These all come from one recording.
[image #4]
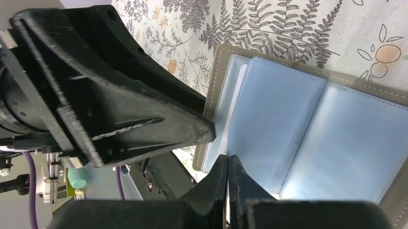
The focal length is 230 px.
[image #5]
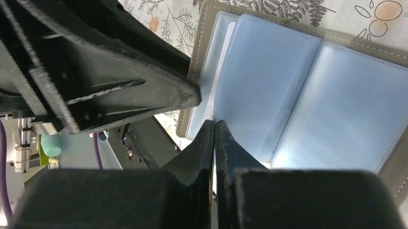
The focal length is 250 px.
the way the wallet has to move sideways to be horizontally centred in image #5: left.
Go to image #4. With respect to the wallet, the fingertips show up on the left side of the frame.
